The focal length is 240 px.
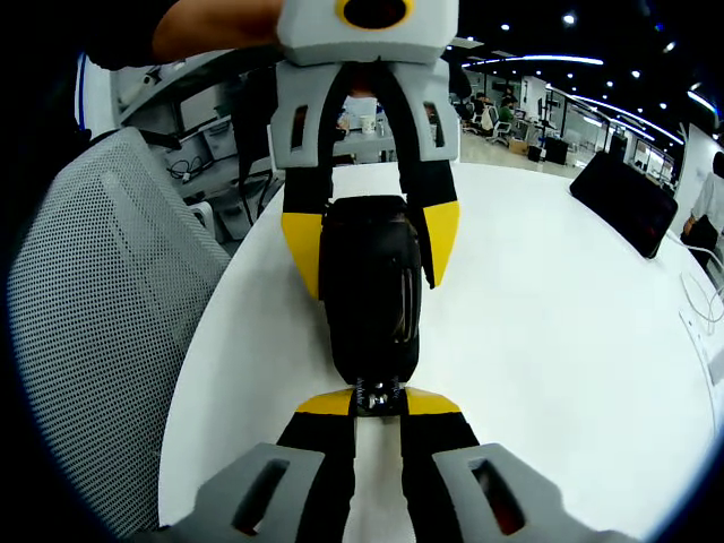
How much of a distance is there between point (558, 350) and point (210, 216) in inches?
46.80

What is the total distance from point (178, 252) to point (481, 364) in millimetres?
271

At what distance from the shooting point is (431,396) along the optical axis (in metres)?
0.095

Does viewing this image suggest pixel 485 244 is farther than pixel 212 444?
Yes

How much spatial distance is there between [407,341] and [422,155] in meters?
0.092

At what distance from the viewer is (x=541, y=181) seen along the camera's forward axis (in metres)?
0.378

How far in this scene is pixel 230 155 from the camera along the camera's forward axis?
3.242ft

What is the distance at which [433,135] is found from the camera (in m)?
0.108

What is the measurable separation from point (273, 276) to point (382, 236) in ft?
0.473

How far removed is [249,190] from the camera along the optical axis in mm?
1206

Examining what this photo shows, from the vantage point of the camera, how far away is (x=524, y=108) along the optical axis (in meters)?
3.476

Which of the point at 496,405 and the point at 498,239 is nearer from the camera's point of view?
the point at 496,405

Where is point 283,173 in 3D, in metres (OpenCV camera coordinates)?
(-0.044, -0.052, 0.108)

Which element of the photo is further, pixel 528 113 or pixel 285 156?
pixel 528 113

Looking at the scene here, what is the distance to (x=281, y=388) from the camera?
5.09 inches

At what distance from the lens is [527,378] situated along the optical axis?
12.0 cm

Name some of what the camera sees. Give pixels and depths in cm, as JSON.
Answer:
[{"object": "end hook", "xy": [379, 394], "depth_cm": 11.0}]

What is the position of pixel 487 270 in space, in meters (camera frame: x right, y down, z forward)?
(0.103, -0.005, 0.195)
